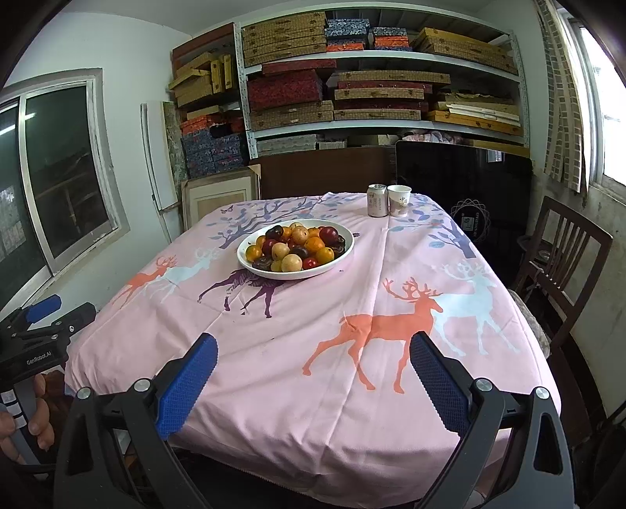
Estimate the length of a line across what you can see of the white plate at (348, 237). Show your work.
True span: about 25.3 cm
Edge pixels: (238, 258), (353, 240)
Span in pixels = sqrt((353 - 238)^2 + (258 - 240)^2) = 116 px
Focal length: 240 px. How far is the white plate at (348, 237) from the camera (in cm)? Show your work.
Depth = focal length * true span / span in pixels = 240 * 25.3 / 116 = 52.3 cm
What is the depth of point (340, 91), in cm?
114.8
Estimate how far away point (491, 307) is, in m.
0.31
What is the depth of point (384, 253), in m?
0.51
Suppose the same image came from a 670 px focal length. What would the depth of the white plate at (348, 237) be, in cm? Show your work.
Depth = focal length * true span / span in pixels = 670 * 25.3 / 116 = 146.1 cm
